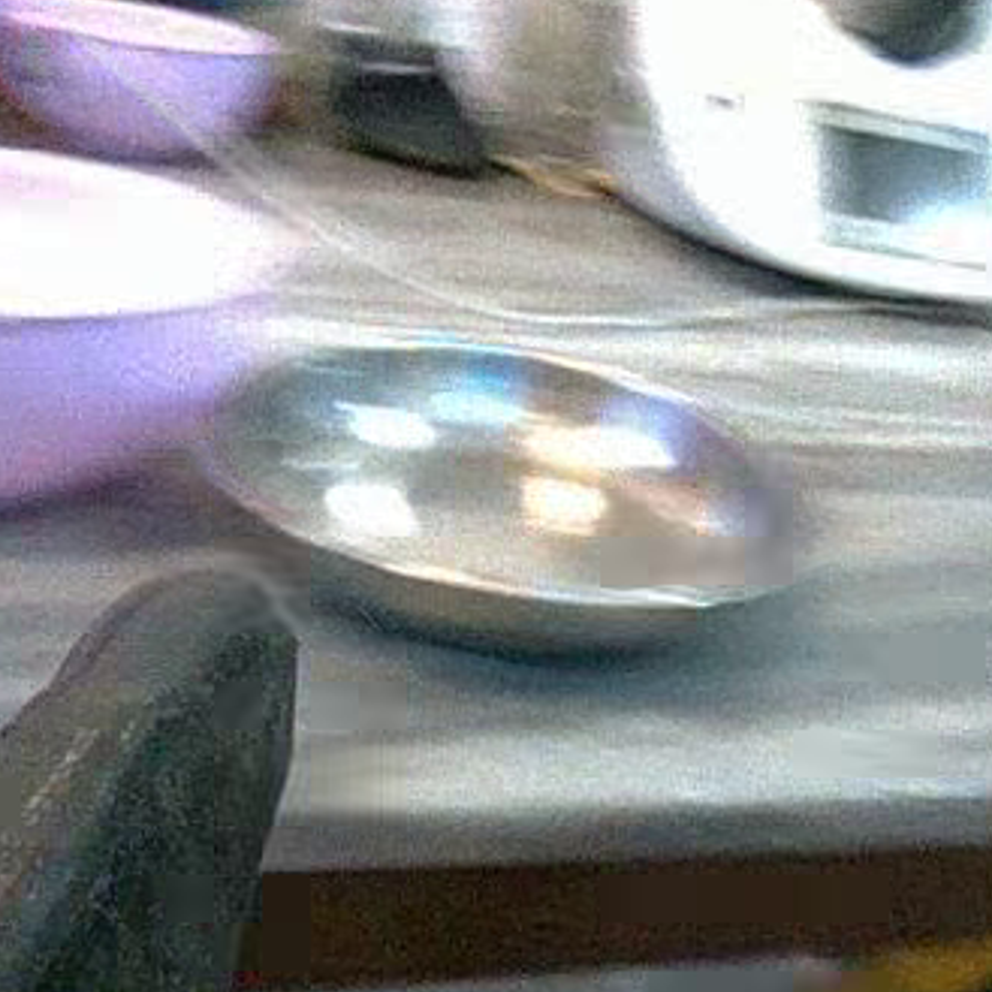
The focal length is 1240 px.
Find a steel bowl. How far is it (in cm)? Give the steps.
Position in the image: (505, 489)
Endpoints: (201, 467), (789, 526)
Size in the image = √((789 − 201)² + (526 − 467)²) = 591 px
True size ≈ 16.2 cm
Depth = focal length × true size ÷ size in the image = 1240 × 16.2 ÷ 591 = 34.0 cm
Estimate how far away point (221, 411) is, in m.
0.310
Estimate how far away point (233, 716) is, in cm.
8.5
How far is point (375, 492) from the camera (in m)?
0.348
